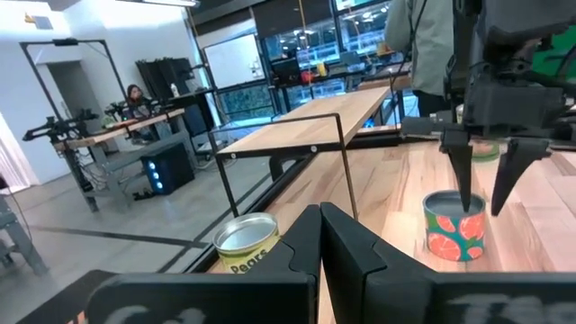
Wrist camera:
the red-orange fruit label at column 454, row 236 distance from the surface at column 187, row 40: 5.05 m
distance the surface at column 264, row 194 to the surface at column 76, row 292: 2.09 m
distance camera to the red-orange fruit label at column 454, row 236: 0.32 m
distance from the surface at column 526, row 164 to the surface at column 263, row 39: 4.30 m
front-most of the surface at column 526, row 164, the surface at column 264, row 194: the surface at column 526, row 164
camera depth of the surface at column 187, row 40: 4.57 m
